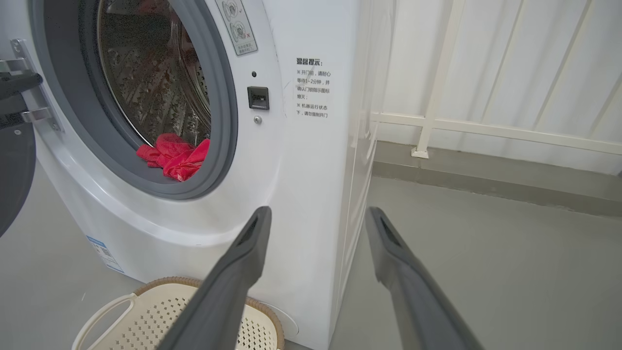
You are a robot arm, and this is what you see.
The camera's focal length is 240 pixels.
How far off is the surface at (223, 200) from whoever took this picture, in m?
0.331 m

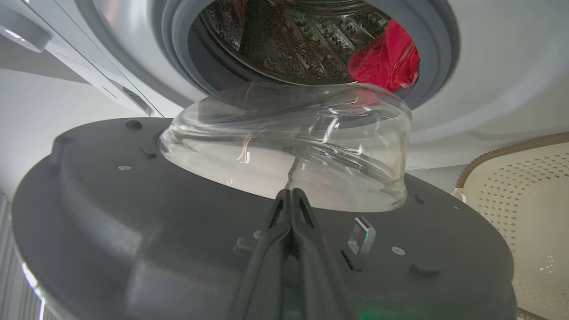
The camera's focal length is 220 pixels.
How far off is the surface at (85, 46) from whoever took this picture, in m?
0.222 m

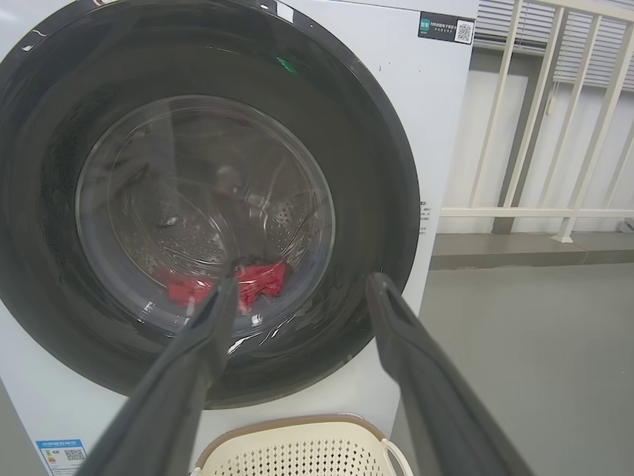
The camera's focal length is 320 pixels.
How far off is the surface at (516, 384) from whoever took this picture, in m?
0.797 m

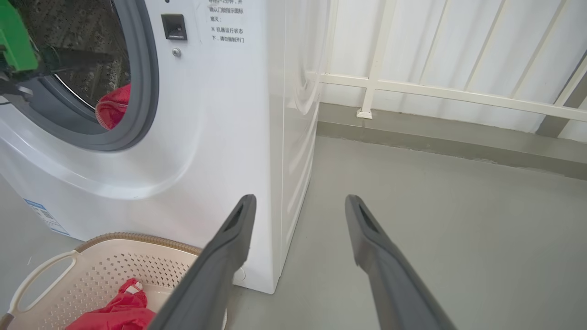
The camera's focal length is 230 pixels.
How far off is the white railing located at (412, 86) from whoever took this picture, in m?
0.960 m

